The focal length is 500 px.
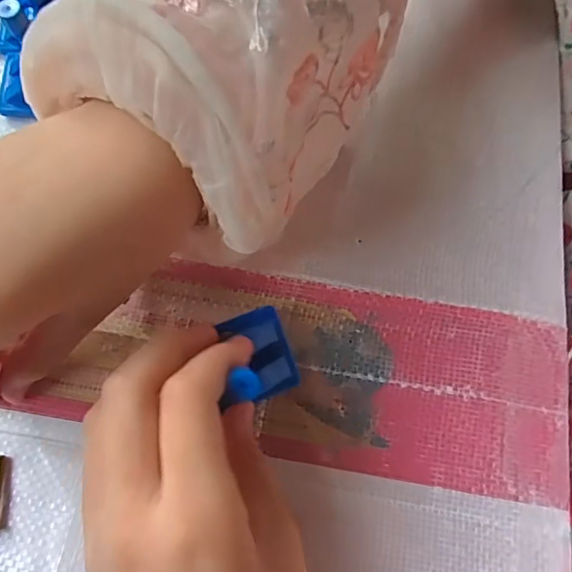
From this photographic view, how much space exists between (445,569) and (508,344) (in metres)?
0.092

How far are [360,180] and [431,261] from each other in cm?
4.9

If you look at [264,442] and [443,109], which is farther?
[443,109]

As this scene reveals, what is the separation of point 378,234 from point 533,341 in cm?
7.8

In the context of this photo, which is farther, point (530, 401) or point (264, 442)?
point (530, 401)

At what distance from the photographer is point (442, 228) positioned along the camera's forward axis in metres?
0.241

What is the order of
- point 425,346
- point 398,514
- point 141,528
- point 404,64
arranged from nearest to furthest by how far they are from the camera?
point 141,528
point 398,514
point 425,346
point 404,64

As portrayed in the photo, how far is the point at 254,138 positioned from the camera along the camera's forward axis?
5.34 inches

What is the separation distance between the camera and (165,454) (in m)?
0.131

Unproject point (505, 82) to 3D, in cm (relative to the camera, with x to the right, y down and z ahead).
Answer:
(11.3, -10.6, 28.7)

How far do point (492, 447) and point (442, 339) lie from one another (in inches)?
1.79

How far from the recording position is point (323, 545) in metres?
0.183

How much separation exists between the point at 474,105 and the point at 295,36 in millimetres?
172

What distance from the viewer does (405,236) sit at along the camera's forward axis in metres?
0.234

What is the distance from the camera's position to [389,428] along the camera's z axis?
0.663 ft

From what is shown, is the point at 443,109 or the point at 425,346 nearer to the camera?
the point at 425,346

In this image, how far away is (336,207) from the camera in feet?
0.761

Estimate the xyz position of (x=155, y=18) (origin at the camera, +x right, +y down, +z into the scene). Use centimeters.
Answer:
(-3.3, -6.6, 12.5)

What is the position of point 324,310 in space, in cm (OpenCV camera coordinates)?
(1.5, 1.1, 21.4)

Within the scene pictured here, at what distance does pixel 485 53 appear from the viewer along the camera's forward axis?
286 mm

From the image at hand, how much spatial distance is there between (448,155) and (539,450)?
0.139 metres

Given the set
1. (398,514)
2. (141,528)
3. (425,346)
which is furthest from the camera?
(425,346)

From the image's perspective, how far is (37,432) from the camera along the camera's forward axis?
179 mm
